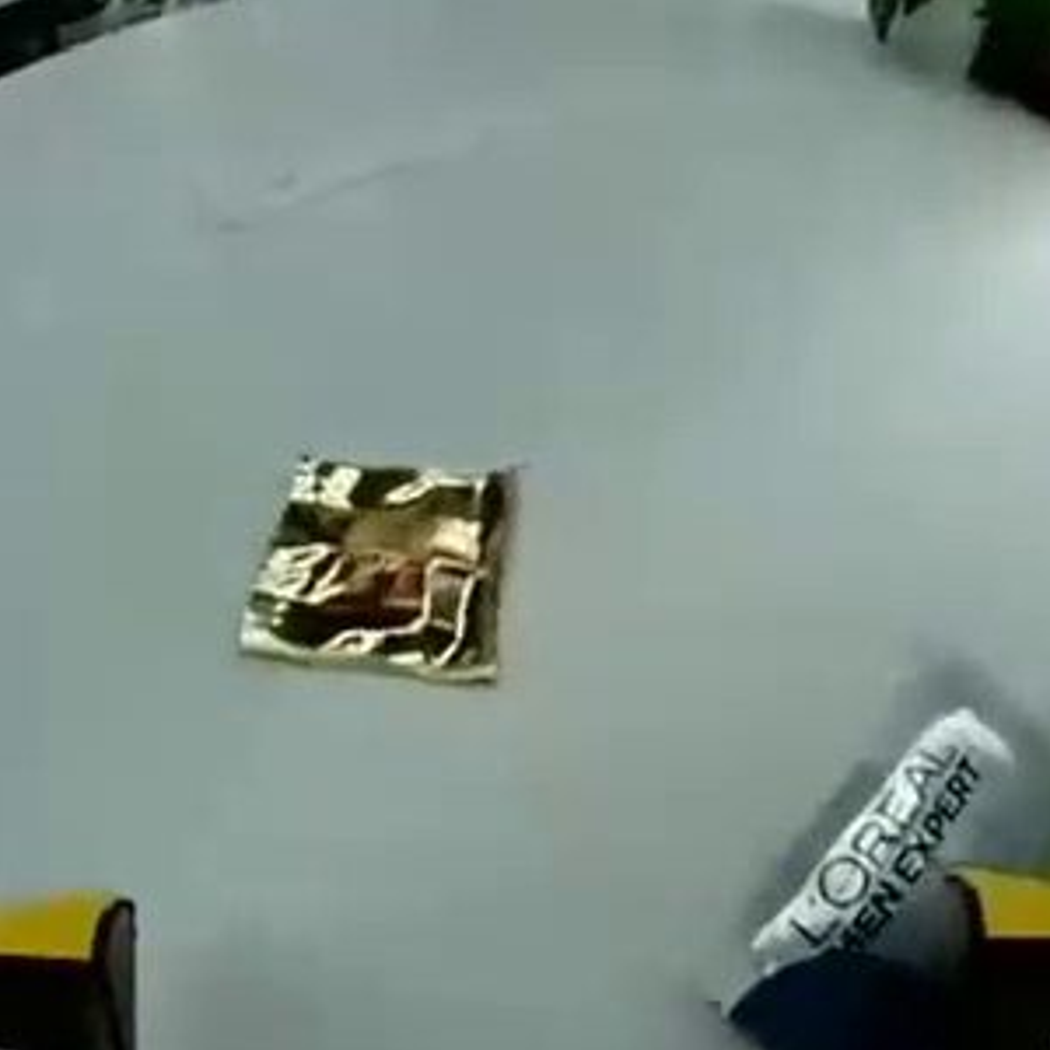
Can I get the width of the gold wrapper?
Maybe 2.5 inches.
